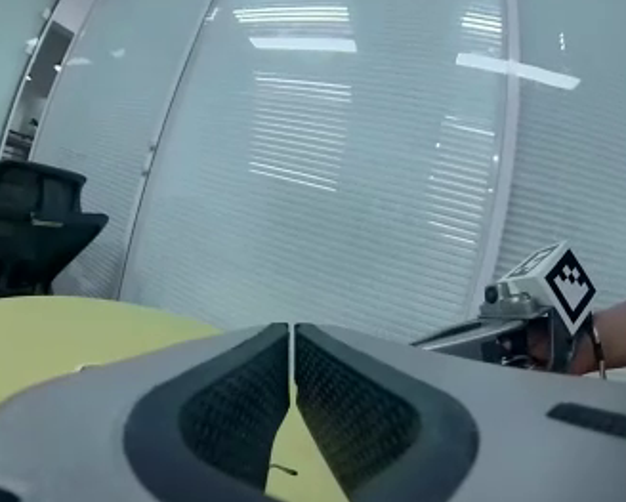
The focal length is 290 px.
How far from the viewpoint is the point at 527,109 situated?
0.623m

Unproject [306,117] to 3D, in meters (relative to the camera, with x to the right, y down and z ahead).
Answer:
(-0.015, -0.386, 0.776)

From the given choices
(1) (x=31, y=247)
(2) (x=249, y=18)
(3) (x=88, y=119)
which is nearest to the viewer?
(1) (x=31, y=247)

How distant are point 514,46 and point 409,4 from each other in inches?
13.58

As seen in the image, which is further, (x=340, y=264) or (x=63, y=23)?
(x=63, y=23)

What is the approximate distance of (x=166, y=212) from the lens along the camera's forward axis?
0.911 meters

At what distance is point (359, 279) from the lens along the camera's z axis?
763 mm

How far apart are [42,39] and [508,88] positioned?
10.137 feet

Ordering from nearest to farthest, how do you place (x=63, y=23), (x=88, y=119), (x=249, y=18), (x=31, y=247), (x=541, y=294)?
1. (x=541, y=294)
2. (x=31, y=247)
3. (x=249, y=18)
4. (x=88, y=119)
5. (x=63, y=23)

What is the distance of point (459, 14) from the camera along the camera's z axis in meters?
0.640

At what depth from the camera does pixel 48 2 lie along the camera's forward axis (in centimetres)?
121.2

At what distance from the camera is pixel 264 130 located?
2.661 feet

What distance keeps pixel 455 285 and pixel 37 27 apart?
10.427 ft

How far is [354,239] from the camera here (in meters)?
0.761

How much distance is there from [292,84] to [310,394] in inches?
34.48

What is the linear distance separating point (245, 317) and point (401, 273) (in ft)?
1.503

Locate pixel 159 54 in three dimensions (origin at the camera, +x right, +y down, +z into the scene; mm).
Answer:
(-638, -794, 909)

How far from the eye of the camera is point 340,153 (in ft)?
2.488

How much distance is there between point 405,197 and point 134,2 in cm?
162.5

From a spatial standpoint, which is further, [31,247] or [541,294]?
[31,247]

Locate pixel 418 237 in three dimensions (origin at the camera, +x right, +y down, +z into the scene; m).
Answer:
(0.268, -0.028, 0.720)

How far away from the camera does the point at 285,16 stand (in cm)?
77.4

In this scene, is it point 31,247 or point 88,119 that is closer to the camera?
point 31,247
